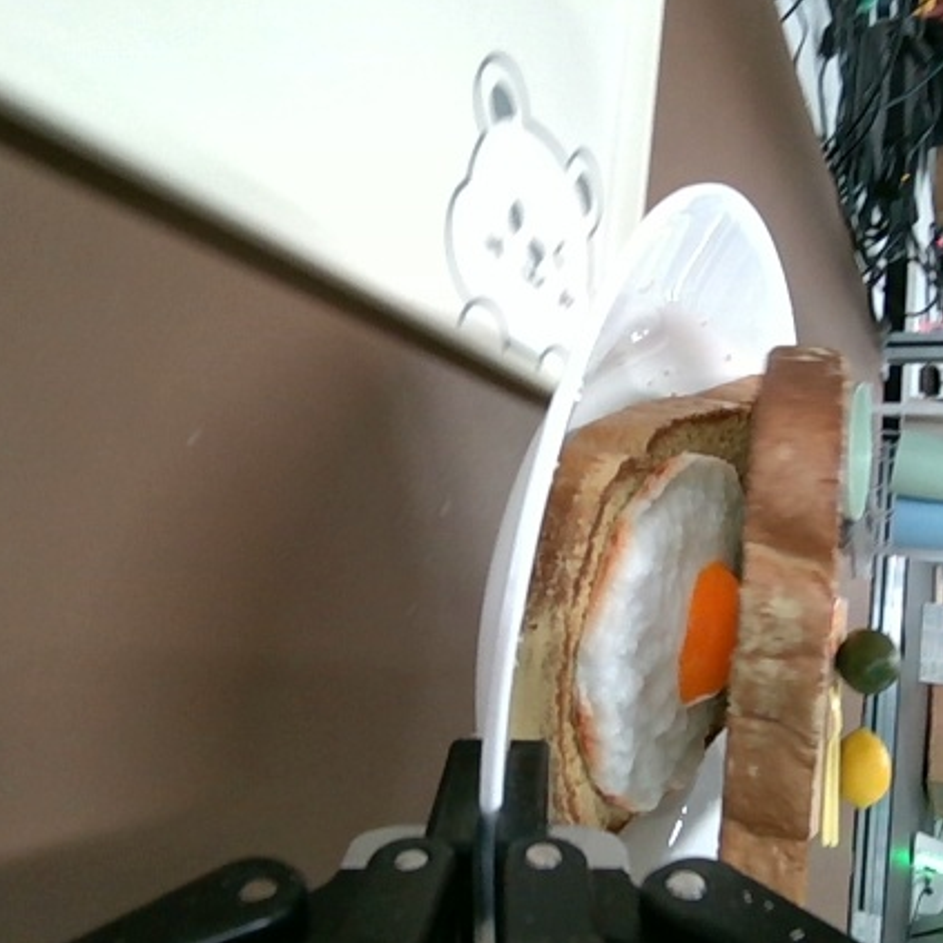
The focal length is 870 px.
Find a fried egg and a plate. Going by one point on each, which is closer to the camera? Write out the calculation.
Fried egg: at (660, 627), depth ≈ 18.6 cm
Plate: at (689, 319), depth ≈ 23.4 cm
Compare the depths: 18.6 < 23.4
Closer to the camera: fried egg
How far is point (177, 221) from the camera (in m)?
0.188
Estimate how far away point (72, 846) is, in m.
0.171
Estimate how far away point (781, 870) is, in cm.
16.8
